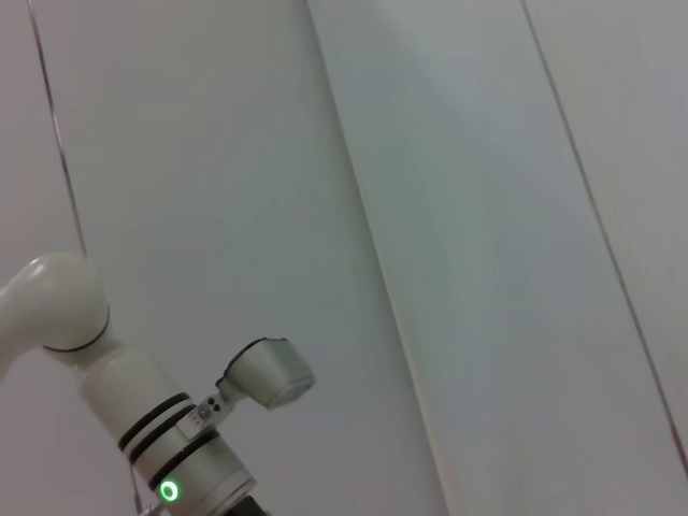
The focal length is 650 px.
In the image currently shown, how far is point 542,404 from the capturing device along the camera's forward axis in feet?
2.50

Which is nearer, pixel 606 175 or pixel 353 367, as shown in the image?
pixel 606 175

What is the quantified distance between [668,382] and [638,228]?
15.3cm

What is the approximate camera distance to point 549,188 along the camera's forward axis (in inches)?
28.10

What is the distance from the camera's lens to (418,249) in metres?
0.90

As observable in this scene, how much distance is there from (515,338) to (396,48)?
416 millimetres

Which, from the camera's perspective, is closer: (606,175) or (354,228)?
(606,175)

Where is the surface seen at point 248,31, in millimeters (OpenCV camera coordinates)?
(-152, -339, 974)

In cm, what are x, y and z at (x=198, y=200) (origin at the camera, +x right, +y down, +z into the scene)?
(-21.1, -8.1, 89.8)

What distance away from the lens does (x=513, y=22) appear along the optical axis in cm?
72.5

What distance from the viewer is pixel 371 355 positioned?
957 mm

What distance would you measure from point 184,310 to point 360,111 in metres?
0.39

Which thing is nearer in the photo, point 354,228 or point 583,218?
point 583,218

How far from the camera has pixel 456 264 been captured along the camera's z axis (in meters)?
0.85

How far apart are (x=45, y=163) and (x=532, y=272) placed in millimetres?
612

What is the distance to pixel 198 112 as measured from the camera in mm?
920

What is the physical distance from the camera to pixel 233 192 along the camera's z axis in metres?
0.92

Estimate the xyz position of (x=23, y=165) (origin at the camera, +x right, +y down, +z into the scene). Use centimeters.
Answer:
(-40.7, -11.7, 81.5)

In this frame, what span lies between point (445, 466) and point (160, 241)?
1.646ft

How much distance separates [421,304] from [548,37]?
387 millimetres

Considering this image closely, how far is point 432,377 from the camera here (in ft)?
3.02
